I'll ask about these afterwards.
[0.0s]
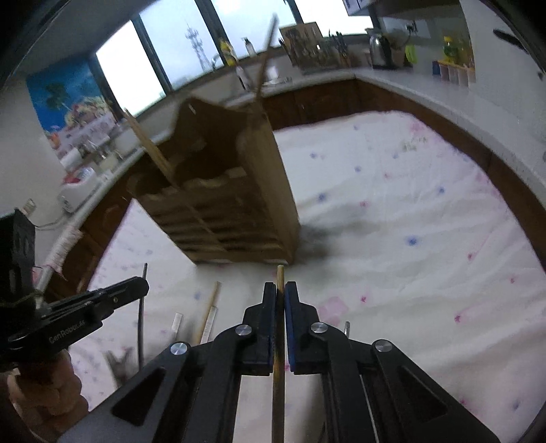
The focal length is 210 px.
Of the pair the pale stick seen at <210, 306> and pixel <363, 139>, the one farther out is pixel <363, 139>.
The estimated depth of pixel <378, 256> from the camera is 18.3cm.
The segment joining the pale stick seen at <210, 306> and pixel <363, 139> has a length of 35.8cm.
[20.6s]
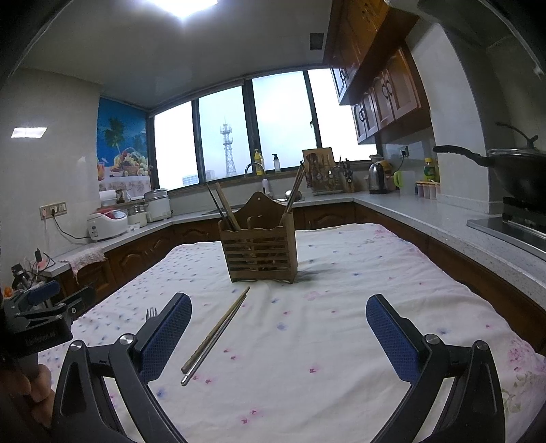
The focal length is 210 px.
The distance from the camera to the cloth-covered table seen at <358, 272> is 38.4cm.
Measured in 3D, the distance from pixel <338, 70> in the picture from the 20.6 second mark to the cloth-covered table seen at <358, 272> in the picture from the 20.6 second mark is 182.8cm.
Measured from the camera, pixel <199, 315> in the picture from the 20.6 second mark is 31.3cm away.
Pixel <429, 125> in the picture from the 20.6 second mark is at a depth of 87.3cm.
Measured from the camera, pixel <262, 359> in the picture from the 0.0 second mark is 6.2cm away.
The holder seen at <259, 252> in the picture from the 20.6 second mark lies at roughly 40.1cm from the camera.
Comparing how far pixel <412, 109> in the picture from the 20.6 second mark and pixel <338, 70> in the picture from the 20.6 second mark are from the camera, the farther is pixel <338, 70> in the picture from the 20.6 second mark.
